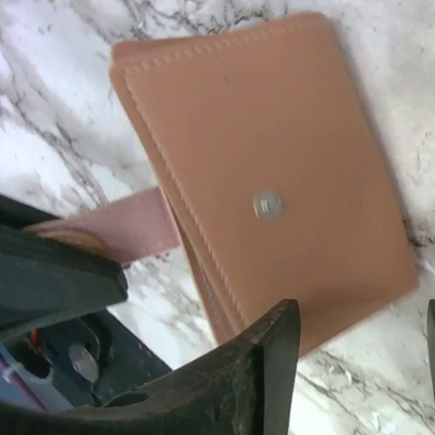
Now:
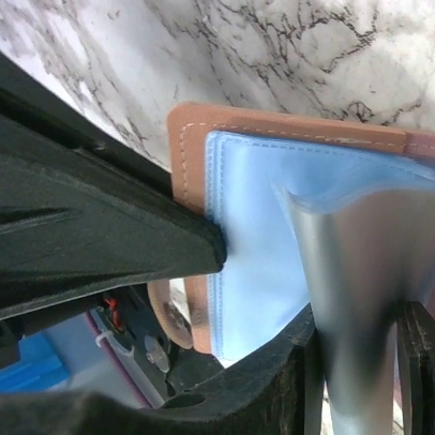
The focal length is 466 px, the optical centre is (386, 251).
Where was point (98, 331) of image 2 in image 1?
[5, 365]
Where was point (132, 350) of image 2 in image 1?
[50, 374]
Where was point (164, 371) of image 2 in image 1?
[91, 380]
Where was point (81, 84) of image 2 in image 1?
[2, 97]
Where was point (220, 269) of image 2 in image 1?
moved
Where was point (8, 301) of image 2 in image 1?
moved
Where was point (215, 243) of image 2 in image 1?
moved
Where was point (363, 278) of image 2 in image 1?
moved
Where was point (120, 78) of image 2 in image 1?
[49, 87]
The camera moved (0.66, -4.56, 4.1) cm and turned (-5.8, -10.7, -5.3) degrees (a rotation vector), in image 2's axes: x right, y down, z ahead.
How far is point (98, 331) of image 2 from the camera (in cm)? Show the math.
In image 1: (5, 365)
Lens distortion: too large to triangulate
Depth ≈ 42.0 cm
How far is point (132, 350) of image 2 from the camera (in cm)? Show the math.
In image 1: (50, 374)
Lens distortion: too large to triangulate
Depth ≈ 38.3 cm
